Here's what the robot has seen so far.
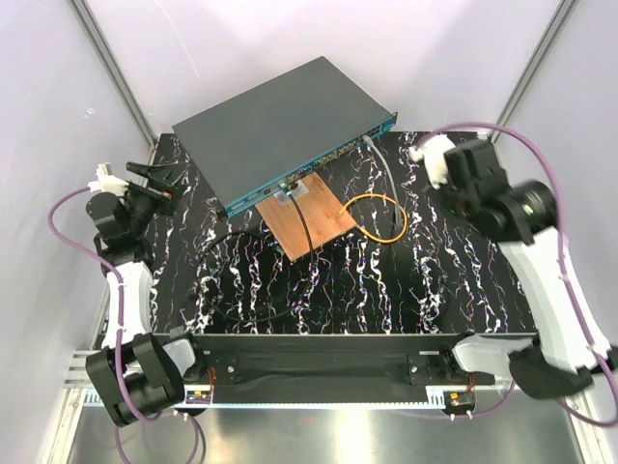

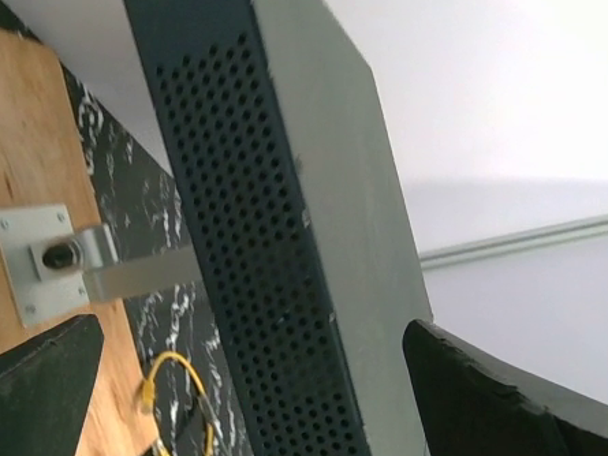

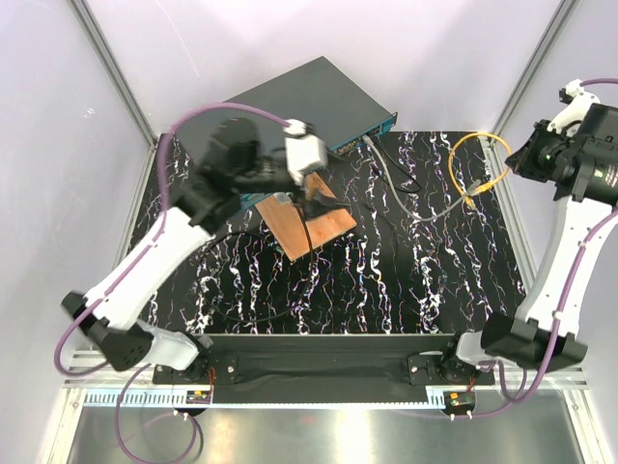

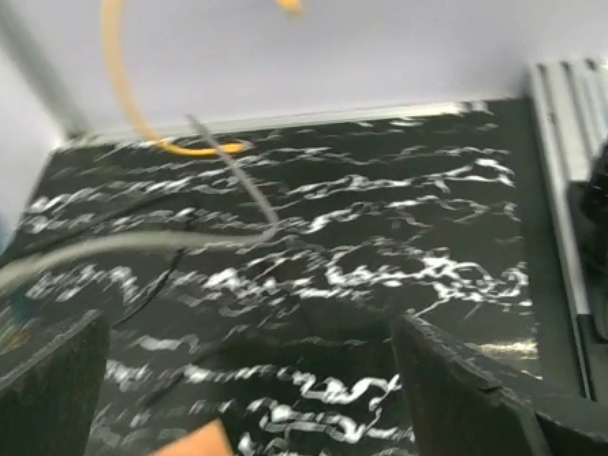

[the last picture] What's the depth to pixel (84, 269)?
That's 706 mm.
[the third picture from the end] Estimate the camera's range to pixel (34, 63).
I'd estimate 526 mm.
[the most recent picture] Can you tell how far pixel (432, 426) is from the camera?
That's 123 mm.
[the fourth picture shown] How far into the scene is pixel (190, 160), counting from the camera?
Depth: 795 mm.
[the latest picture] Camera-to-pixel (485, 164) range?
The camera is 693 mm from pixel (485, 164).
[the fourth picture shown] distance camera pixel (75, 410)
Roughly 119 mm.
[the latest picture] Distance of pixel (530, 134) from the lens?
It's 711 mm away.
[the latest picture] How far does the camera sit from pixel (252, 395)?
About 562 mm from the camera.
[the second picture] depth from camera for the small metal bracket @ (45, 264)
Close to 417 mm.
